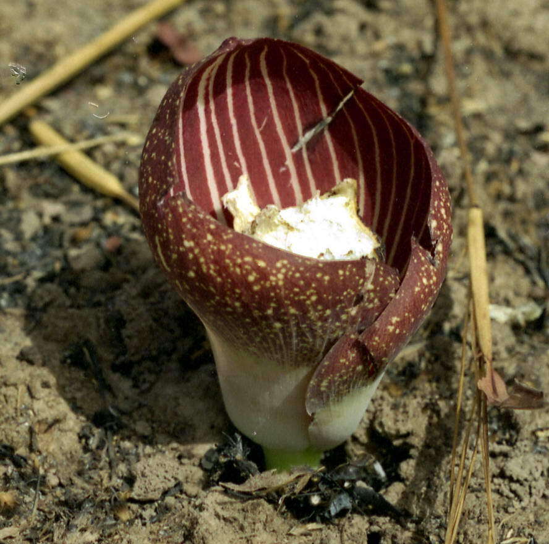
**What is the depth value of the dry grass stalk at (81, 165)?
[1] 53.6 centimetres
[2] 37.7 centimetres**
2

